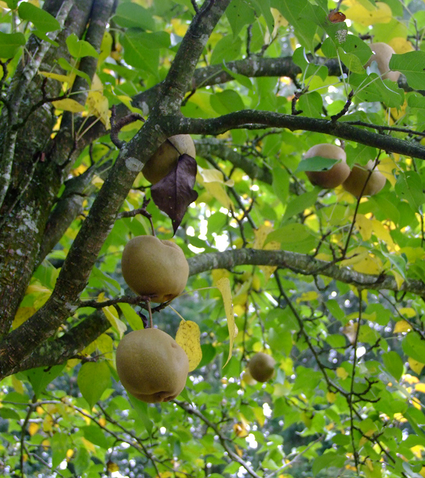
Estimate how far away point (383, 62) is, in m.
2.043
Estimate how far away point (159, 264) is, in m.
1.731
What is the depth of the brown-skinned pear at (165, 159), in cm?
175.5
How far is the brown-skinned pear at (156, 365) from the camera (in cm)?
170.6
